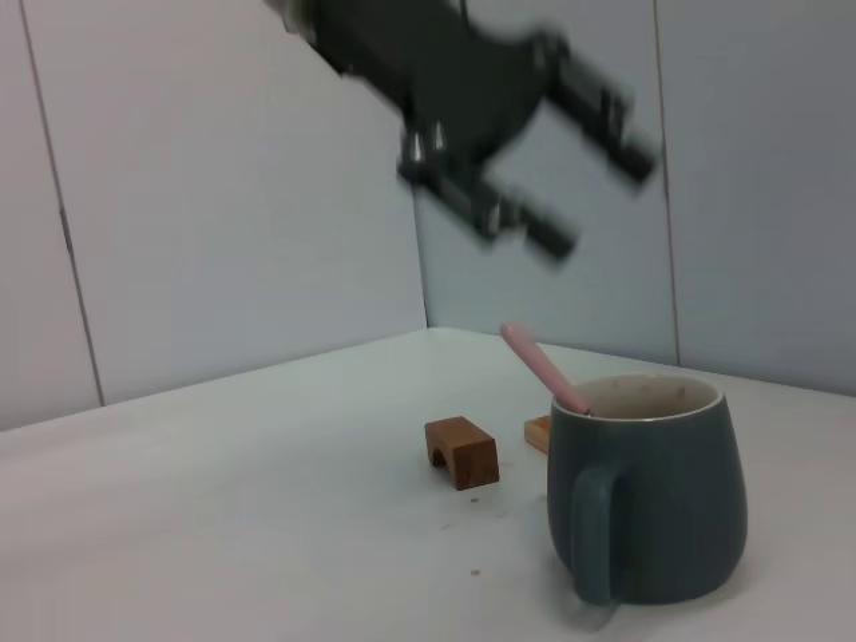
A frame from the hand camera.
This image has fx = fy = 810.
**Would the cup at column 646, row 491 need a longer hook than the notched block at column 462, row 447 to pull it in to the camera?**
no

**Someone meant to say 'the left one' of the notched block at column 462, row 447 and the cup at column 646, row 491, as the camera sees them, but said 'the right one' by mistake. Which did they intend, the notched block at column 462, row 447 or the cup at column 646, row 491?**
the notched block

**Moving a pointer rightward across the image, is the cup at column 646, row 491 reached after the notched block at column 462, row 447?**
yes

